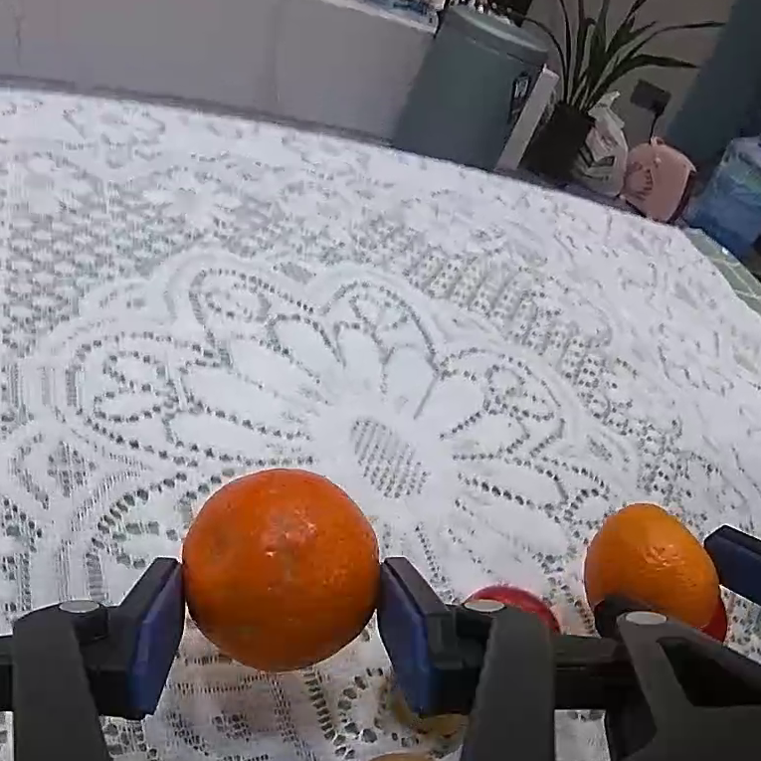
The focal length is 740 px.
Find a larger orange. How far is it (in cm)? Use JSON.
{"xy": [282, 554], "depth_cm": 13.7}
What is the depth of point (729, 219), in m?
2.15
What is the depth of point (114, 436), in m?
0.23
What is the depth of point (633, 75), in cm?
209.6
